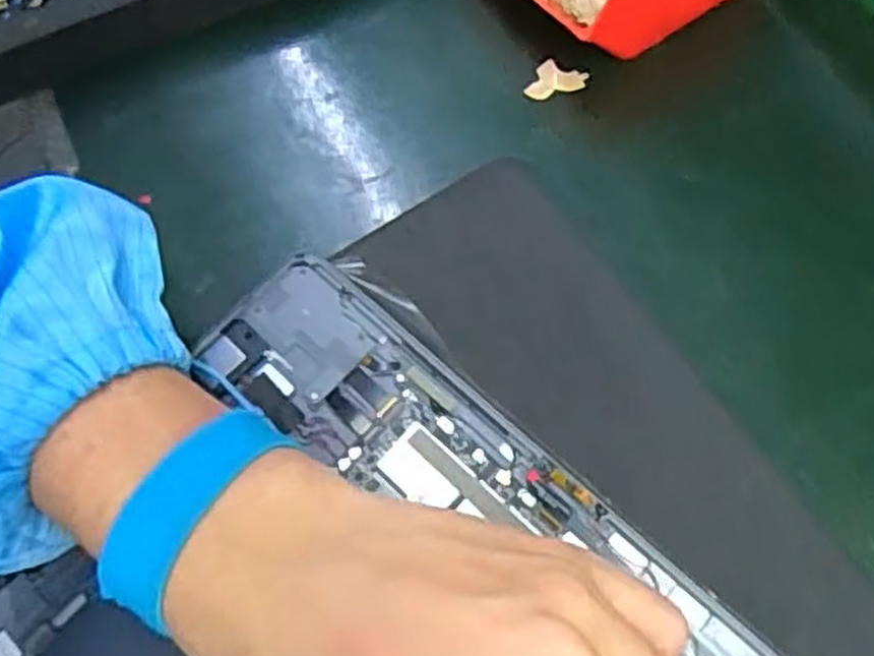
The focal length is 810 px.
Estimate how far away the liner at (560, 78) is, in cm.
40.0
